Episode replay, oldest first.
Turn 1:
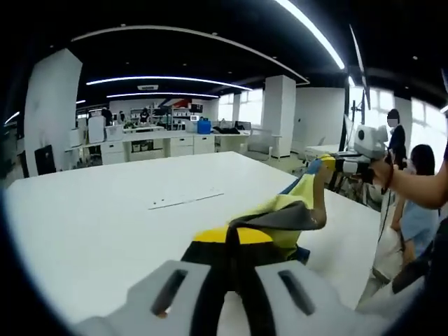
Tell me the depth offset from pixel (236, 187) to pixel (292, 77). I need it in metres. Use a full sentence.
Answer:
The depth gap between pixel (236, 187) and the farther pixel (292, 77) is 3.18 metres.
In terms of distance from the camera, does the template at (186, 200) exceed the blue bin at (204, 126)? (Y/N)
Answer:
N
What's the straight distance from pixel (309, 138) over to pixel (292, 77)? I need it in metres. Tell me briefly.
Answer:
From pixel (309, 138) to pixel (292, 77) it is 2.08 metres.
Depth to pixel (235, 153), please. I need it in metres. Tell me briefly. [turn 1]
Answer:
Pixel (235, 153) appears at a camera distance of 1.21 metres.
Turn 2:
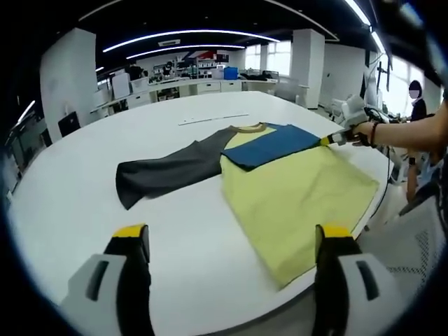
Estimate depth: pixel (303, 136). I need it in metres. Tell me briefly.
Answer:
The range from the camera to pixel (303, 136) is 0.43 metres.
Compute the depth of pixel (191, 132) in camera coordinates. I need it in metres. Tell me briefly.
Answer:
Judging by eye, pixel (191, 132) is 0.46 metres from the camera.
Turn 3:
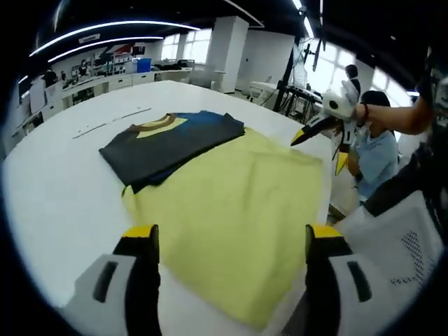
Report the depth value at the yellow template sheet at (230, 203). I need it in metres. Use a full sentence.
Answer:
In camera coordinates, the yellow template sheet at (230, 203) has a depth of 0.20 metres.
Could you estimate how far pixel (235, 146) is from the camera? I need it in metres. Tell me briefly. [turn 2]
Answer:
The scene depth at pixel (235, 146) is 0.38 metres.
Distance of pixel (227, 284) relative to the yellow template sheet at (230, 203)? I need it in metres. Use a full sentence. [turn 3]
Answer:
The straight-line distance between the yellow template sheet at (230, 203) and pixel (227, 284) is 0.11 metres.
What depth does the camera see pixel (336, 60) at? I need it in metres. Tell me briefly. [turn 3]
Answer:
Pixel (336, 60) sits 2.68 metres from the camera.
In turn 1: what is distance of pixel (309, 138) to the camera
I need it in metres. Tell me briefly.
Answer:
Pixel (309, 138) is at a depth of 4.36 metres.
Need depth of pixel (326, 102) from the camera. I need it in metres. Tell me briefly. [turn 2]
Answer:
Looking through the camera, pixel (326, 102) is about 4.09 metres away.
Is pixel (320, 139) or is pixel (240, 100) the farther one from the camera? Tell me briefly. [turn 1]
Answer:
For pixel (320, 139) versus pixel (240, 100), the deeper object is pixel (240, 100).
